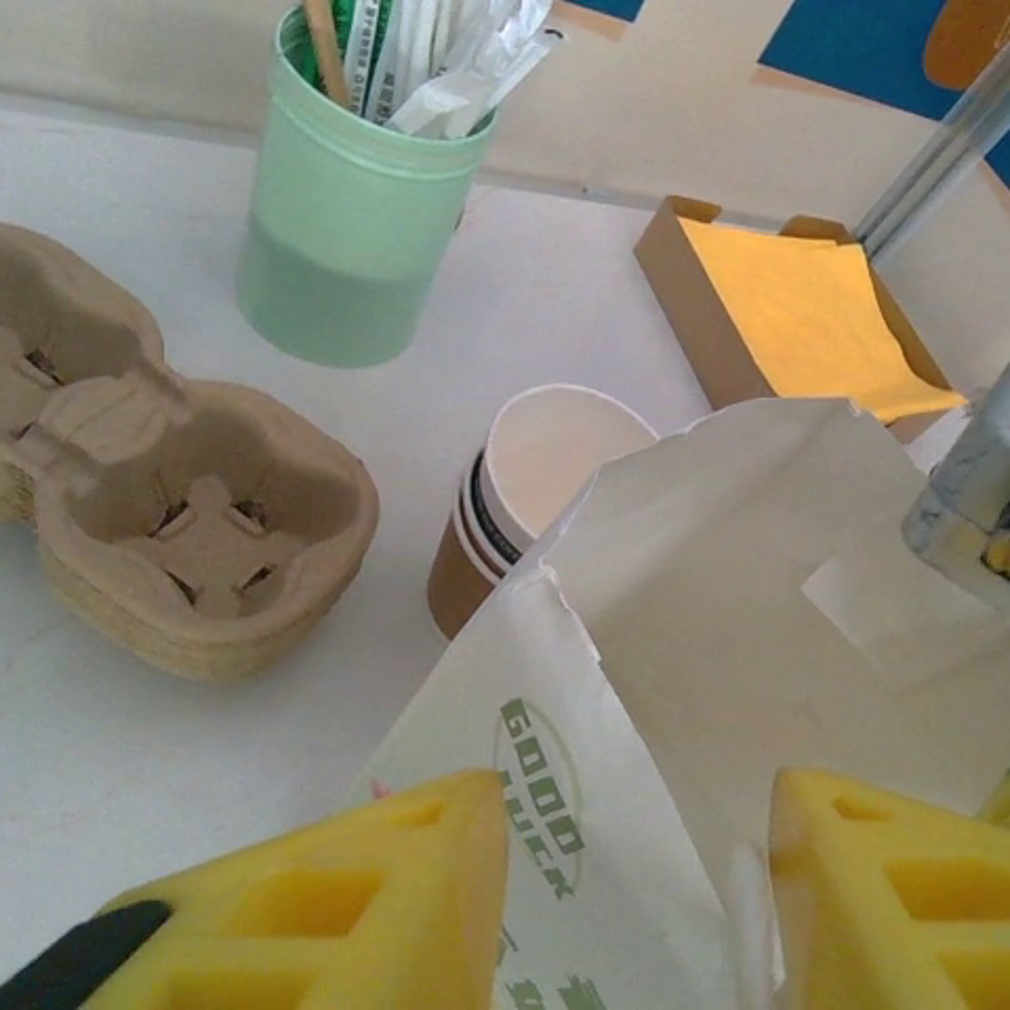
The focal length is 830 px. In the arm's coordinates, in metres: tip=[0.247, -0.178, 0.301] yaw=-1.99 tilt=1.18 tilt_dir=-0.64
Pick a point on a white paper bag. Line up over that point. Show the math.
White paper bag: at (750, 632)
Spot straight below the gripper: below the picture
Gap right in the picture ~ 0.095 m
Gap up in the picture ~ 0.101 m
Picture right, in the arm's axes = (cos(yaw), sin(yaw)) = (cos(-1.99), sin(-1.99)) = (-0.407, -0.913)
Picture up, in the arm's axes = (-sin(yaw), cos(yaw)) = (0.913, -0.407)
Move = gap right * picture right + gap up * picture up = 0.095 * (-0.407, -0.913) + 0.101 * (0.913, -0.407) = (0.054, -0.128) m
Goal = tip + move = (0.247, -0.178) + (0.054, -0.128) = (0.301, -0.306) m
Distance to move = sqrt(0.054**2 + (-0.128)**2) = 0.139 m
Lined up before the move (within 0.02 m)? 0.139 >= 0.02, so no
